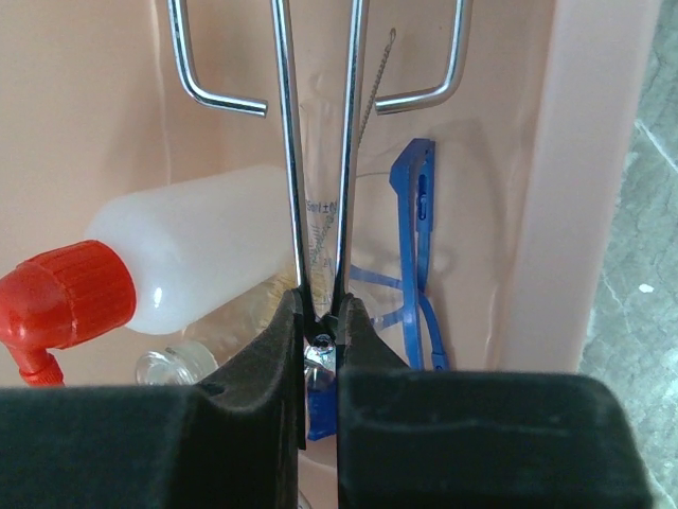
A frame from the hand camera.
camera depth of pixel [599, 321] (cm) = 20
3D distance between pixel [186, 341] and pixel [599, 321] (cm) = 19
pixel [186, 341] range from camera (cm) = 22
depth at pixel [96, 37] (cm) = 20
